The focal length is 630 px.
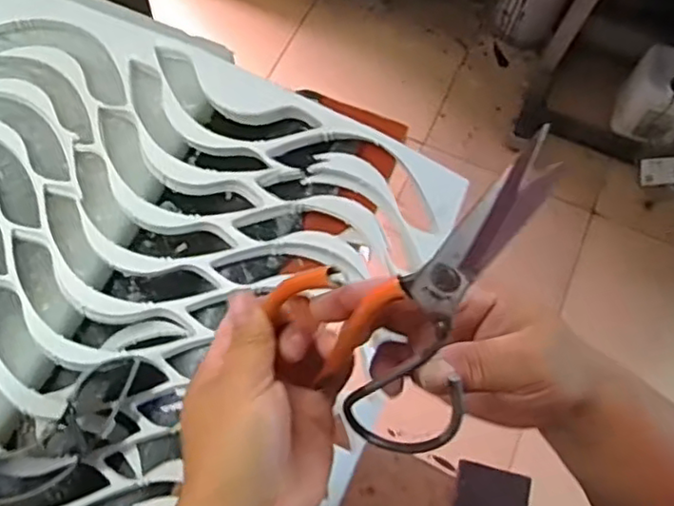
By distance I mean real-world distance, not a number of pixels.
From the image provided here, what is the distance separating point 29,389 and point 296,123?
1.082 feet

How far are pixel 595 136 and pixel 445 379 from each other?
1.74 m

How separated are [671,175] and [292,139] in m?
1.56

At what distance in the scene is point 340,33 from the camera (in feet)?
6.34

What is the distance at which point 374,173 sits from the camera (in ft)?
1.93

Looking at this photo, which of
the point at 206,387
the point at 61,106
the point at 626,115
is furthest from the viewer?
the point at 626,115

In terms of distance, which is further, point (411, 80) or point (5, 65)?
point (411, 80)

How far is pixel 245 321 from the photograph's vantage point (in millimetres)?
328

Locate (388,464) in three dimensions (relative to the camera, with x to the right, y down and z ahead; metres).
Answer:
(0.106, 0.437, 1.316)

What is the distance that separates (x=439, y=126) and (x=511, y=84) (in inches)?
12.21

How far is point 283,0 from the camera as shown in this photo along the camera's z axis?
2.13m

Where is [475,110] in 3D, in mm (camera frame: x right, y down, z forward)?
(405, -416, 1873)

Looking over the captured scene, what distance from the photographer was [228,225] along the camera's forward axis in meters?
0.55

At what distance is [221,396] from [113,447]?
0.774 ft

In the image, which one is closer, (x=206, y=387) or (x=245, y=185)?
(x=206, y=387)

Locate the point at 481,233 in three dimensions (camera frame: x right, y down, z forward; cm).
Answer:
(5.6, -0.8, 24.9)

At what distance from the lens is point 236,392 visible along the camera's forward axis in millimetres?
295

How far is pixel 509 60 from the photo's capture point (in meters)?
1.98

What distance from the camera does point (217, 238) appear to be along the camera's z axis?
567 millimetres

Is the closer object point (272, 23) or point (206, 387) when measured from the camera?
point (206, 387)

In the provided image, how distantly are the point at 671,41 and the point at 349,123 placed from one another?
1468 millimetres

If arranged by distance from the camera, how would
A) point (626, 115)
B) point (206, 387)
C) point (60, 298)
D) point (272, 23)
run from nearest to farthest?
point (206, 387), point (60, 298), point (626, 115), point (272, 23)

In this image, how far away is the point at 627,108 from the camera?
1.77 metres
